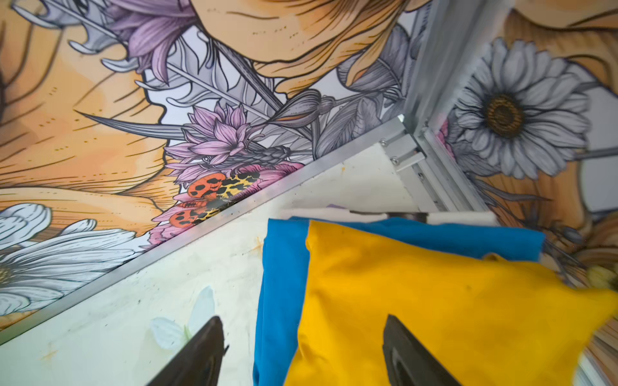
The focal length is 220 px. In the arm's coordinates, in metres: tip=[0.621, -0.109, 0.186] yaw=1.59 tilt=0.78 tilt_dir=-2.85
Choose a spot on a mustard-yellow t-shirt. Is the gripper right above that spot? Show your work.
Mustard-yellow t-shirt: pixel (435, 301)
Where the gripper would land: (328, 300)
Gap right in the image ≈ 0.080 m
Gap up in the image ≈ 0.000 m
Image right, in the arm's axes = (cos(yaw), sin(yaw)) = (cos(1.59), sin(1.59)) = (-0.019, 1.000)
Image up, in the arm's axes = (-sin(yaw), cos(yaw)) = (-1.000, -0.019)
Move = gap right * image right + gap up * image up = 0.080 * (-0.019, 1.000) + 0.000 * (-1.000, -0.019) = (-0.002, 0.080) m
Goal = tip + move = (0.621, -0.109) + (-0.002, 0.080) = (0.619, -0.029) m
Length of the move = sqrt((-0.002)^2 + 0.080^2) = 0.080 m
Lined up (within 0.02 m)? 0.080 >= 0.02, so no
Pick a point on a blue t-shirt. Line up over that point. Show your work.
Blue t-shirt: pixel (281, 284)
Where the gripper would land: (328, 300)
Gap right in the image ≈ -0.055 m
Gap up in the image ≈ 0.009 m
Image right, in the arm's axes = (cos(yaw), sin(yaw)) = (cos(1.59), sin(1.59)) = (-0.019, 1.000)
Image up, in the arm's axes = (-sin(yaw), cos(yaw)) = (-1.000, -0.019)
Move = gap right * image right + gap up * image up = -0.055 * (-0.019, 1.000) + 0.009 * (-1.000, -0.019) = (-0.008, -0.055) m
Goal = tip + move = (0.621, -0.109) + (-0.008, -0.055) = (0.613, -0.164) m
Length of the move = sqrt((-0.008)^2 + (-0.055)^2) = 0.056 m
Lined up before moving (within 0.02 m)? 0.056 >= 0.02, so no
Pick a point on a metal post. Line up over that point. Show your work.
Metal post: pixel (431, 84)
Where the gripper would land: (328, 300)
Gap right in the image ≈ 0.115 m
Gap up in the image ≈ 0.201 m
Image right, in the arm's axes = (cos(yaw), sin(yaw)) = (cos(1.59), sin(1.59)) = (-0.019, 1.000)
Image up, in the arm's axes = (-sin(yaw), cos(yaw)) = (-1.000, -0.019)
Move = gap right * image right + gap up * image up = 0.115 * (-0.019, 1.000) + 0.201 * (-1.000, -0.019) = (-0.203, 0.111) m
Goal = tip + move = (0.621, -0.109) + (-0.203, 0.111) = (0.418, 0.002) m
Length of the move = sqrt((-0.203)^2 + 0.111^2) = 0.231 m
Lined up before moving (within 0.02 m)? 0.231 >= 0.02, so no
